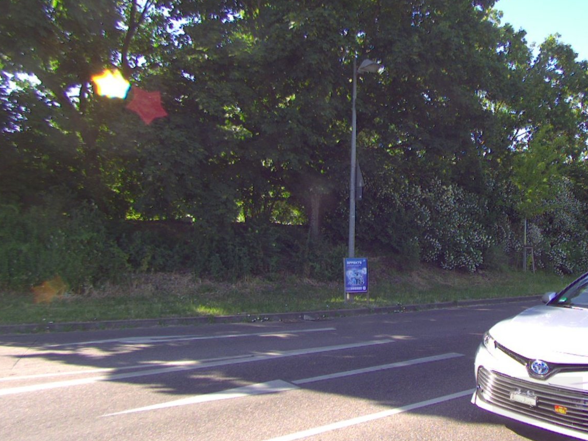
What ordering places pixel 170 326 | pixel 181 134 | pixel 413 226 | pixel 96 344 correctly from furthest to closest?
pixel 413 226, pixel 181 134, pixel 170 326, pixel 96 344

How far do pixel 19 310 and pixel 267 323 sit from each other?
15.9ft

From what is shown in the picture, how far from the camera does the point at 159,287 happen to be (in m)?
13.7

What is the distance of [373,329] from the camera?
9.83 meters

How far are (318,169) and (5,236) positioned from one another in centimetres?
861

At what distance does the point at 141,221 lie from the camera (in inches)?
669

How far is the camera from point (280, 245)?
53.6 ft

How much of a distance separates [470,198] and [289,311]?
548 inches

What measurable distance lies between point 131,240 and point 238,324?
5.30 meters

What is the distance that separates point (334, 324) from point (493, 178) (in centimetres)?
1687

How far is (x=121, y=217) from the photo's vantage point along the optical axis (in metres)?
17.7

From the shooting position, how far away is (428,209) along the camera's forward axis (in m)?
19.9

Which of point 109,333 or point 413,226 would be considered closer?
point 109,333

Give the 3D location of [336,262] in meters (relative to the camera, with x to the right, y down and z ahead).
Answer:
(1.37, 1.26, 16.24)

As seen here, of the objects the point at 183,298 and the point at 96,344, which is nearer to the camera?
the point at 96,344

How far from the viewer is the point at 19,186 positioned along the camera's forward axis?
50.1ft

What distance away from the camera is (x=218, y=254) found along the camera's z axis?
1433 centimetres

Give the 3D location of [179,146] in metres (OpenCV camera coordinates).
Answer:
(-2.56, -1.61, 12.37)

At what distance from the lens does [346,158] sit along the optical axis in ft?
49.8

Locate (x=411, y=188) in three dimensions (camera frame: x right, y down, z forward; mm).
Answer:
(5227, -1379, 22558)

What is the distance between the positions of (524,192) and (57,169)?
18.0 metres

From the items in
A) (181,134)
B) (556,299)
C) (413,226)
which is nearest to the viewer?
(556,299)

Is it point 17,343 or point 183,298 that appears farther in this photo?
point 183,298
